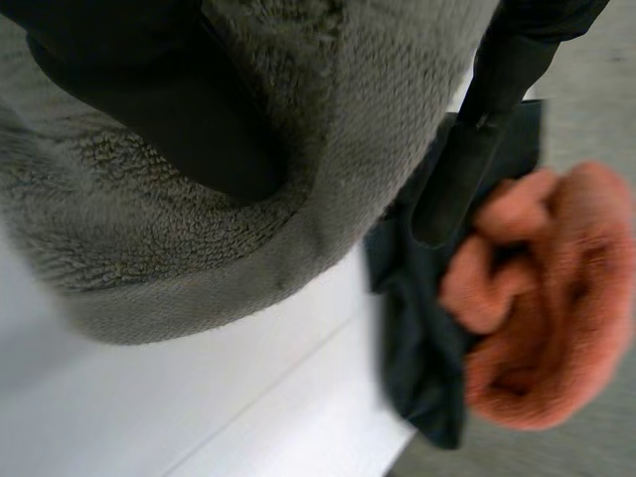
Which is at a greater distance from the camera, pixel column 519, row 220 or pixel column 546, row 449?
pixel column 546, row 449
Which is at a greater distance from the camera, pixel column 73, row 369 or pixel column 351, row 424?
pixel column 351, row 424
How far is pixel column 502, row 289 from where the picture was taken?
245 millimeters
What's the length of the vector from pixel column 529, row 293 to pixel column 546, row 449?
774 millimeters
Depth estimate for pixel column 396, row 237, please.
261 millimeters
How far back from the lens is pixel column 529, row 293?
244 millimeters
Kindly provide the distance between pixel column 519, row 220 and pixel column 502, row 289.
45 millimeters
